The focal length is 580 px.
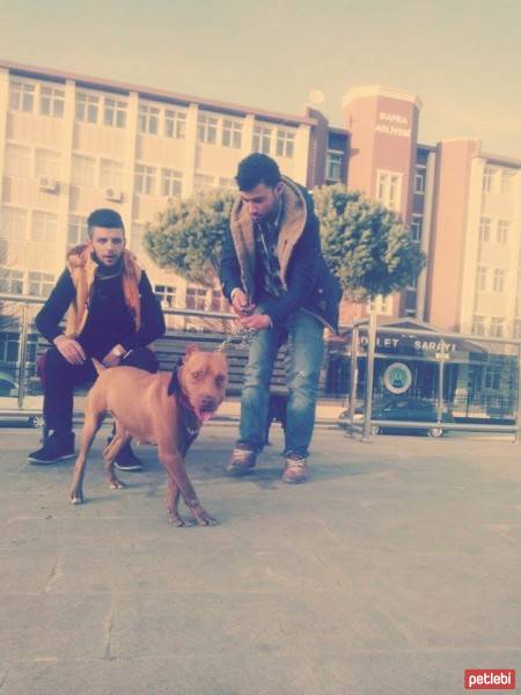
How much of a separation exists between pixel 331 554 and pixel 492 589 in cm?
60

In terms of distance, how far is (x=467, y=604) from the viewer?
188cm

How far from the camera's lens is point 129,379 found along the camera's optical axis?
2951 millimetres

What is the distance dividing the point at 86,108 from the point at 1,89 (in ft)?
15.0

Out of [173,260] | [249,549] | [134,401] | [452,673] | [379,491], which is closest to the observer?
[452,673]

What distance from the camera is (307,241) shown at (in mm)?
3725

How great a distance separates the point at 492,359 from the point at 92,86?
3341 centimetres

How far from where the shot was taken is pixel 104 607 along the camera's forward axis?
170cm

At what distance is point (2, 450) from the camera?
13.5ft

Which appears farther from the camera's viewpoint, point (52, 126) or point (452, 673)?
point (52, 126)

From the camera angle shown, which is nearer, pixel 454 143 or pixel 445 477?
pixel 445 477

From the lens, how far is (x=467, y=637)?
5.38 ft

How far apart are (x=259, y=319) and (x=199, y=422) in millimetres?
936

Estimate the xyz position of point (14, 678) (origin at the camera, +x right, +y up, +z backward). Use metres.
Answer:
(-0.56, -0.76, -1.32)

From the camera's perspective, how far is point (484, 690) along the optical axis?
139 centimetres

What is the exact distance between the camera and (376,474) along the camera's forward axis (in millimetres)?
3988

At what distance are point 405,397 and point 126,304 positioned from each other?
163 inches

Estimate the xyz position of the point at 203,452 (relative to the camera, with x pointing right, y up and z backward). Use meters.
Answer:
(-0.44, -0.81, -4.43)

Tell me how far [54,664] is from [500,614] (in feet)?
4.32

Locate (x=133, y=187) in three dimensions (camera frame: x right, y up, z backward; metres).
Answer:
(-7.65, 9.68, -34.81)

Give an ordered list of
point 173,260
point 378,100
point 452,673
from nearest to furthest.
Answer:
1. point 452,673
2. point 173,260
3. point 378,100

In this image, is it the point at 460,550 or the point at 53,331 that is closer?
the point at 460,550

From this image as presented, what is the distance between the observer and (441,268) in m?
43.3
